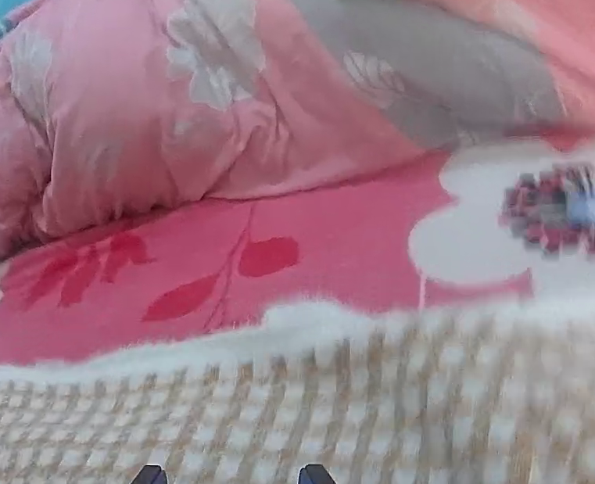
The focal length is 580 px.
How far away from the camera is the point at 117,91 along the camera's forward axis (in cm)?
45.3

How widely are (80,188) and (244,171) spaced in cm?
14.6

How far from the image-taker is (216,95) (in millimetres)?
458

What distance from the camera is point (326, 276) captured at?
0.368 meters

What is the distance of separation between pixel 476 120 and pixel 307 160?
0.136 m

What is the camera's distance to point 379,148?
0.450 metres

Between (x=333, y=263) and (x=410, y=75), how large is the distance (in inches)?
5.99

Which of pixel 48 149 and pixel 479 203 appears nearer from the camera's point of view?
pixel 479 203

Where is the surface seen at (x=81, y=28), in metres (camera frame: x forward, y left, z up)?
(0.471, 0.182, 0.194)

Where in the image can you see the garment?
(396,414)

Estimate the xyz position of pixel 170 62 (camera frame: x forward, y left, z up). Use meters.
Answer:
(0.453, 0.098, 0.146)

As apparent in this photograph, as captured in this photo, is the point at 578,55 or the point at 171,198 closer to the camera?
the point at 578,55

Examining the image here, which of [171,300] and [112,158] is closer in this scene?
[171,300]

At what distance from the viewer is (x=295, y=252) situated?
40.3 centimetres

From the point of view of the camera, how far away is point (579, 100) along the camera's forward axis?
39.3cm

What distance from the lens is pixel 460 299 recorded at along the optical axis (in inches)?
12.22

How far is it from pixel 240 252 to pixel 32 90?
9.97 inches

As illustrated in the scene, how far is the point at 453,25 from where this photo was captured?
39.9 cm
